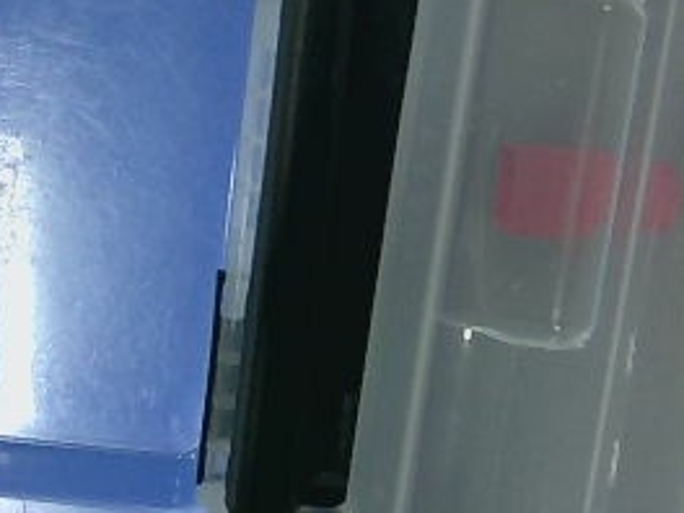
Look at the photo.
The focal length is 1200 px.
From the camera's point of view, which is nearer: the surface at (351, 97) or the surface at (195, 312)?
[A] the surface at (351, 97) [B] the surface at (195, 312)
[A]
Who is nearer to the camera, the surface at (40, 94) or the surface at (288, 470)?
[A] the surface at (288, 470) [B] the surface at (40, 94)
[A]
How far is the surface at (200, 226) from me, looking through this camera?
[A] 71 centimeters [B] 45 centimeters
[B]
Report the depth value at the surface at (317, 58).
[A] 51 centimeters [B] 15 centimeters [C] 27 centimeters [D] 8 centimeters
[C]
